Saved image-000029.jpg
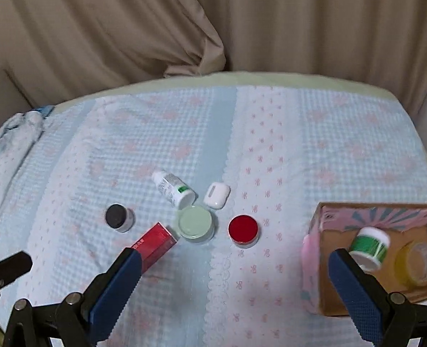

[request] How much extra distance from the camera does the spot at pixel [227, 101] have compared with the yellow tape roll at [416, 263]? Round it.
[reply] 13 inches
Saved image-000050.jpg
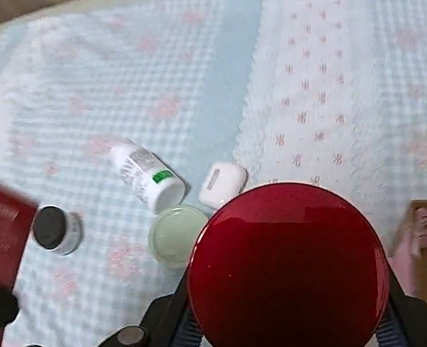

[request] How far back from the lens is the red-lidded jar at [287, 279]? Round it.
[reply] 3 inches
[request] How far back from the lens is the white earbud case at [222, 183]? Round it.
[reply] 15 inches
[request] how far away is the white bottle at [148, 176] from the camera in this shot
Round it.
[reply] 15 inches
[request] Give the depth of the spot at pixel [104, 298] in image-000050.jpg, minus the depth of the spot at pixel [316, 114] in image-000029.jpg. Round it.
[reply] -6 inches
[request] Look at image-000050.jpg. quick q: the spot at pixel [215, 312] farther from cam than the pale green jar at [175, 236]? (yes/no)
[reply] no
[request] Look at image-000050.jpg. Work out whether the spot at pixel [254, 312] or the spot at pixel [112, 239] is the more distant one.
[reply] the spot at pixel [112, 239]
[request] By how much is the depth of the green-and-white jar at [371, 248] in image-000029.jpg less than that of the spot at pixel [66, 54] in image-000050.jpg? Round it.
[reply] 14 inches
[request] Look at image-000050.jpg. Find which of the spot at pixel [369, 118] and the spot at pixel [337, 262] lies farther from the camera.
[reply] the spot at pixel [369, 118]
